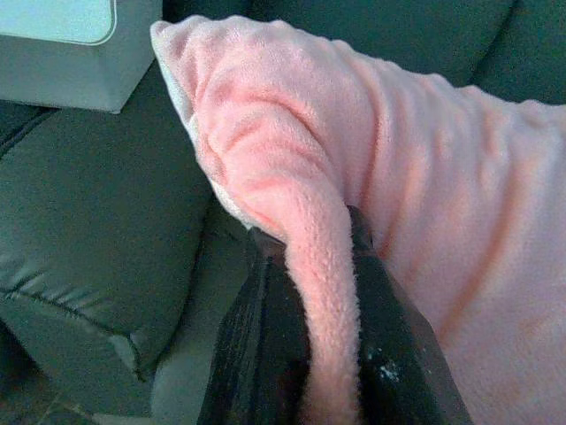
Camera-to-surface at (506, 349) range? (in metres) Leave out the unit.
0.091

Camera-to-surface at (292, 115) range? (in metres) Leave out the unit.
0.099

Camera-to-surface at (53, 263) range? (in metres) Leave out the unit.
0.258

Camera-to-surface at (468, 142) range? (in metres) Leave out the unit.
0.118

Camera-to-surface at (341, 290) range? (in metres) Leave out the unit.
0.062

